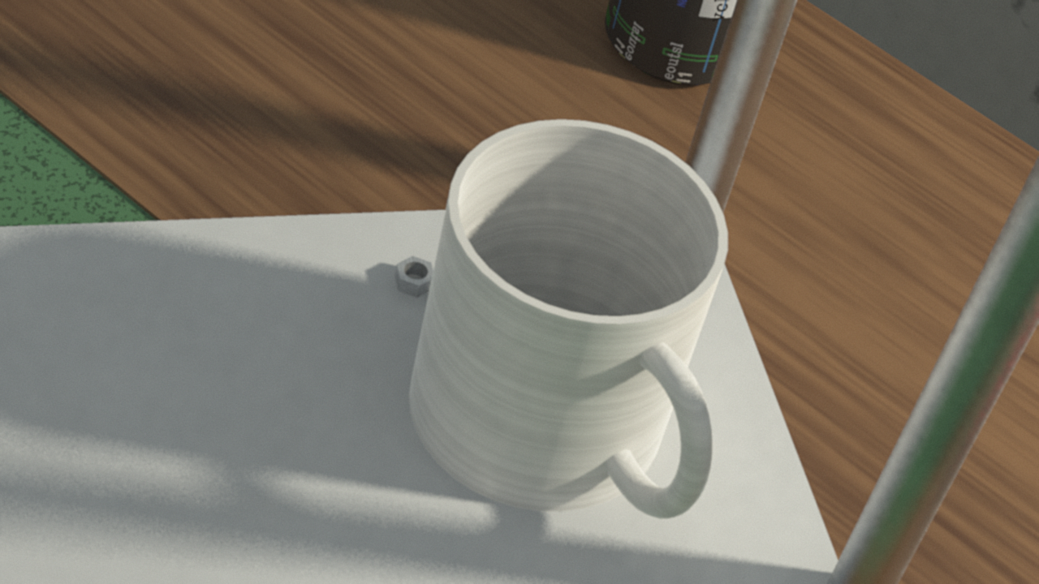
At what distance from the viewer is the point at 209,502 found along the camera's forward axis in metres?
0.65

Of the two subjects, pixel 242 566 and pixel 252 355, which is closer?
pixel 242 566

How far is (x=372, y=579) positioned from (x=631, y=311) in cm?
13.8

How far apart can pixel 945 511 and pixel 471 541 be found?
17.9 centimetres

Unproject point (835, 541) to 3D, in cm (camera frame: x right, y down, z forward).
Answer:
(11.1, 8.7, 70.3)

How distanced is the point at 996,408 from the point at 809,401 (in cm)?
7.4

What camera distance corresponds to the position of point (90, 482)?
65.0 centimetres

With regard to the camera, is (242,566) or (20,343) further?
(20,343)

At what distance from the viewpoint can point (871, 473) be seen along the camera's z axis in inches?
28.63

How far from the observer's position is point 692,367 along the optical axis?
729 millimetres

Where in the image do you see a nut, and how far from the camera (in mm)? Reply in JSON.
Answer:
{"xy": [416, 269], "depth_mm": 735}

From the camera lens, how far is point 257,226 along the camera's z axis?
2.427 feet

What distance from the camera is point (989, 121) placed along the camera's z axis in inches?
34.45

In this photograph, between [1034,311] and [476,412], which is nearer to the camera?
[1034,311]

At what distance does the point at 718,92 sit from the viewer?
0.74 meters

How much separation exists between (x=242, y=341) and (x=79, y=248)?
0.07m

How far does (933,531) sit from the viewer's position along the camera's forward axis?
714 millimetres

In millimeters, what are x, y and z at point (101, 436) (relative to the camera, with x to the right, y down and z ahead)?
(-138, 48, 663)
